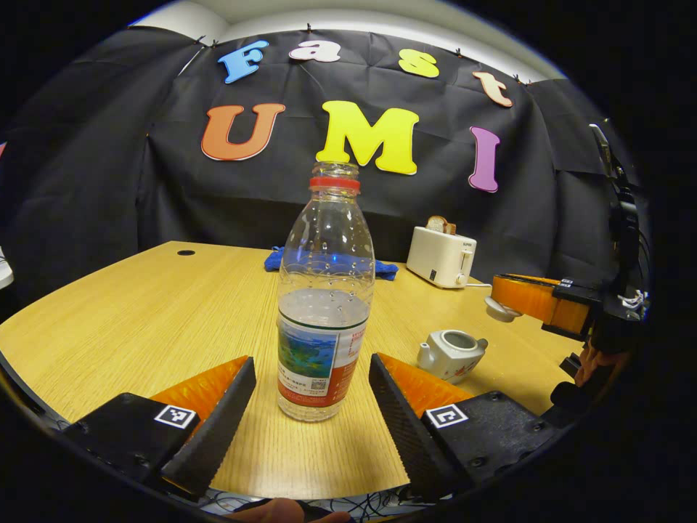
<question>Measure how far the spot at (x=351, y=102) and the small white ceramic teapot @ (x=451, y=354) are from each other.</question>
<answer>About 80.5cm</answer>
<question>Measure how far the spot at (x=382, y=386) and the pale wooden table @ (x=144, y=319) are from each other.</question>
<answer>About 29.4cm</answer>
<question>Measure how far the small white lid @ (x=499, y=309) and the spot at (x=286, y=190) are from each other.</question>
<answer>About 62.7cm</answer>
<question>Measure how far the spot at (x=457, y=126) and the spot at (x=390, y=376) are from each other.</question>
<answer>About 92.2cm</answer>
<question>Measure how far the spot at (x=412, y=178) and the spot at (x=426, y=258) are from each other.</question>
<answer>About 30.2cm</answer>
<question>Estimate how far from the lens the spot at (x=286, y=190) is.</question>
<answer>About 63.5cm</answer>
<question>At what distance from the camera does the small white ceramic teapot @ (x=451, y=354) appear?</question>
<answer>About 17.8cm</answer>
